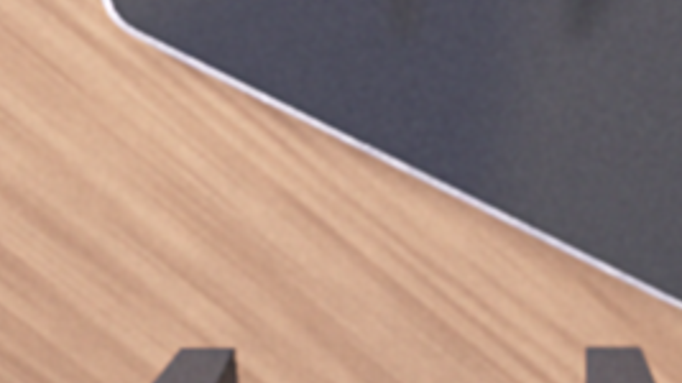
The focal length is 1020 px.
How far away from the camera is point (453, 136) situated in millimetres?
216

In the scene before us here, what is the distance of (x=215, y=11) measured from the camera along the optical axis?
214mm

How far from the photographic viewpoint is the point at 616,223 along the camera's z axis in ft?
0.71

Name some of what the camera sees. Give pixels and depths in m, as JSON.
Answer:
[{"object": "phone", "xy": [481, 11], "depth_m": 0.203}]

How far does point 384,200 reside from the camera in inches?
9.25

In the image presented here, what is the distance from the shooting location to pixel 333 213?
23.9 cm

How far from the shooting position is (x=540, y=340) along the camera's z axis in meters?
0.24
